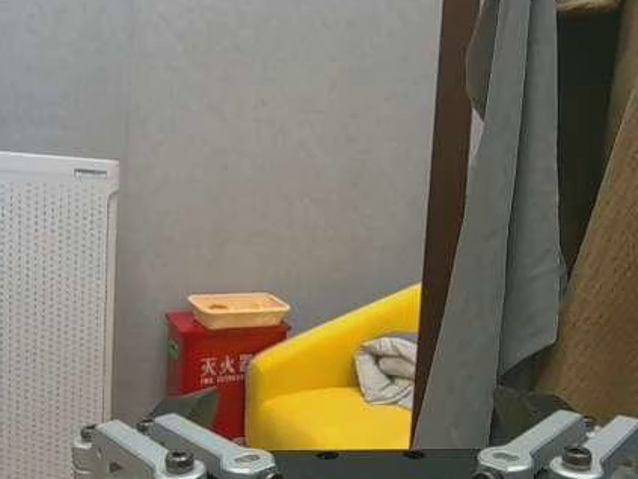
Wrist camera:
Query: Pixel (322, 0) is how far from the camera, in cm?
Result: 200.8 cm.
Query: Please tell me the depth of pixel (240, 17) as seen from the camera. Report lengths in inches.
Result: 74.3 in.
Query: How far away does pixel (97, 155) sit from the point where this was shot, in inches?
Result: 67.2 in.
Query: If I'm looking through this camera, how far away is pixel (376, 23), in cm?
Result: 211.4 cm.
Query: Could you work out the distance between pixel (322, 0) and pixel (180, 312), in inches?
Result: 44.3 in.
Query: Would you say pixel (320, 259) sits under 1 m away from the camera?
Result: No.
